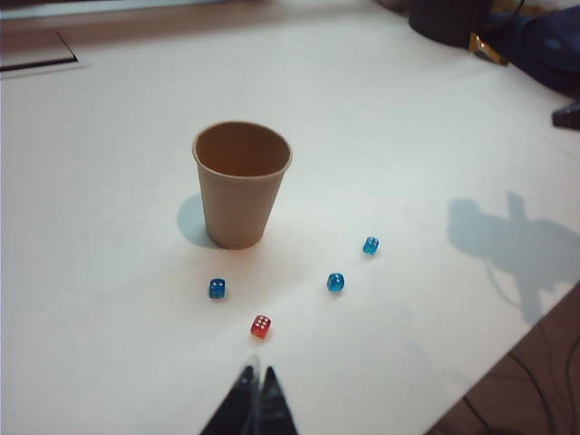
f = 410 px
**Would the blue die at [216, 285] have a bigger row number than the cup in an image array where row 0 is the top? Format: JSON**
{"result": "yes"}

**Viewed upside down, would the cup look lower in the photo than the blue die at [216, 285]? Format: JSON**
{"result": "yes"}

